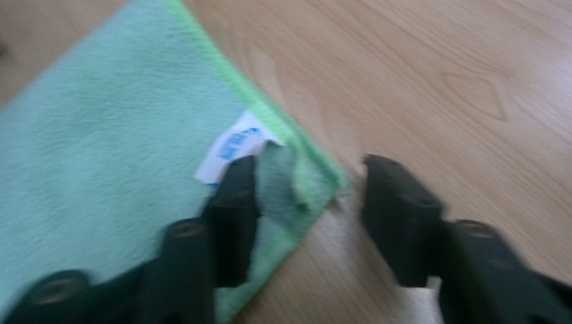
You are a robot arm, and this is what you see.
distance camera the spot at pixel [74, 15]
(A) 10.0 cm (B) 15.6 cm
B
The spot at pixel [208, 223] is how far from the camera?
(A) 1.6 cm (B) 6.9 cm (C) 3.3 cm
B
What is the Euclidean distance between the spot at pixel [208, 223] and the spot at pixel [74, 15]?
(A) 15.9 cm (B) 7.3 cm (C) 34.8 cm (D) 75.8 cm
A
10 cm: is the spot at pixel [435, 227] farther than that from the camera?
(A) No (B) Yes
A
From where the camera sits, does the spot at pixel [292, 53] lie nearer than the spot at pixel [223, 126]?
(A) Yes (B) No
B
